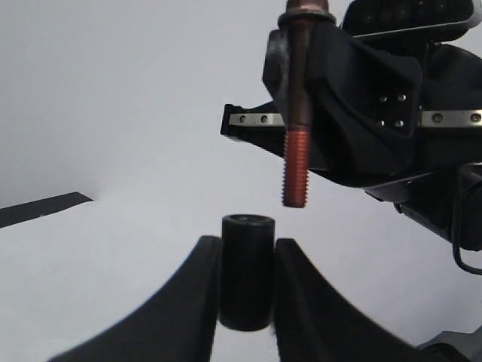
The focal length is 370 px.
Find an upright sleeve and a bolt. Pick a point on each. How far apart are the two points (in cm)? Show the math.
Upright sleeve: at (246, 272), depth ≈ 11.1 cm
Bolt: at (299, 113), depth ≈ 12.9 cm
Offset across the image ≈ 5.3 cm
Depth offset = 12.9 - 11.1 = 1.8 cm
Distance = sqrt(offset across the image^2 + depth offset^2) = sqrt(5.3^2 + 1.8^2) = 5.6 cm
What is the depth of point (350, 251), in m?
0.707
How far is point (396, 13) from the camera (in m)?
0.224
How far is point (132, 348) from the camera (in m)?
0.061
